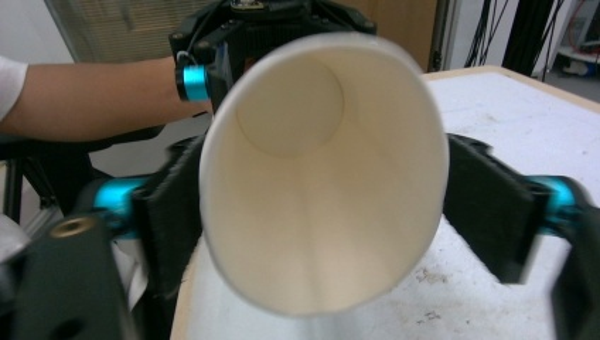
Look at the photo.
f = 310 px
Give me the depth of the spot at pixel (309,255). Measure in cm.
11.4 cm
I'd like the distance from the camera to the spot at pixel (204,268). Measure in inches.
9.9 in
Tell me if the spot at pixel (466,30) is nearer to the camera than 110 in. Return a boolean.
True
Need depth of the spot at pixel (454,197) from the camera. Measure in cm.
9.8 cm
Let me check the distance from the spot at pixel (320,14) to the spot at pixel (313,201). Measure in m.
0.121 m
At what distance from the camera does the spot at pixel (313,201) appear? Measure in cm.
14.5 cm
